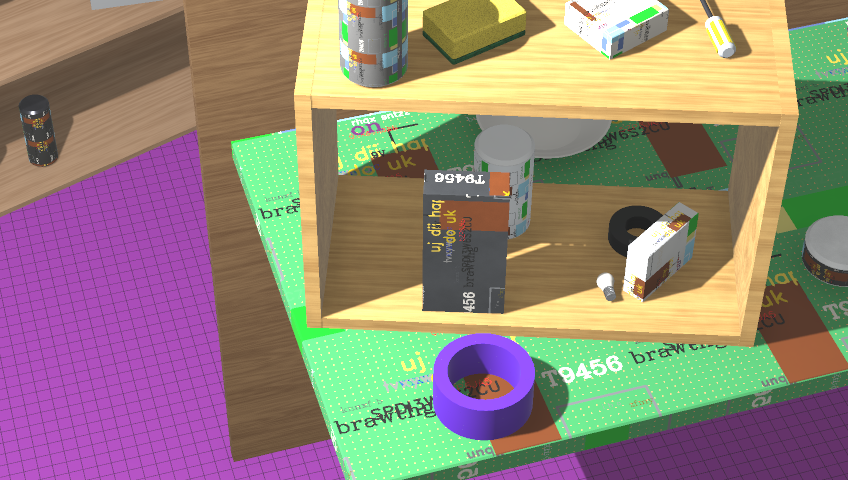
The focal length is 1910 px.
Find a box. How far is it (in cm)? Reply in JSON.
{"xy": [465, 241], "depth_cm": 199.2}
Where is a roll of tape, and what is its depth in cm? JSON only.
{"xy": [483, 361], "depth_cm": 201.8}
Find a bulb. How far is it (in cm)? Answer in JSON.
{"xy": [607, 285], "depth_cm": 207.9}
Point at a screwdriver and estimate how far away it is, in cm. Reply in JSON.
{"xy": [718, 33], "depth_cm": 187.8}
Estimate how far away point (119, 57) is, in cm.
365.1
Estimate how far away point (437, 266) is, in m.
2.02
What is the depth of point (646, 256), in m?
2.03
